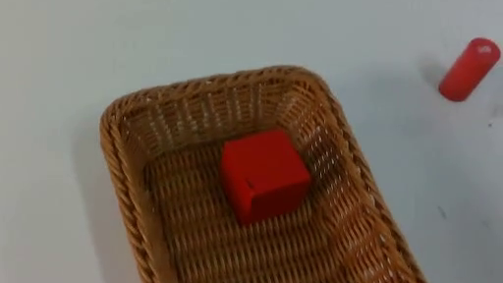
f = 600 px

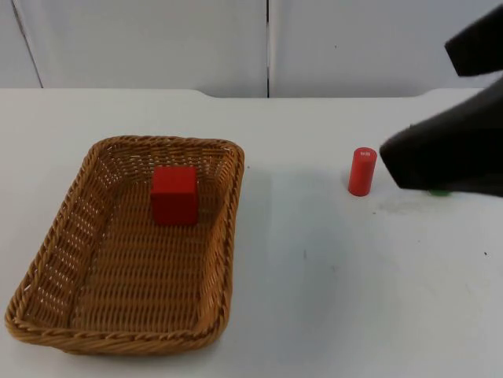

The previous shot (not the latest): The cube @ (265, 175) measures 0.06 metres across.
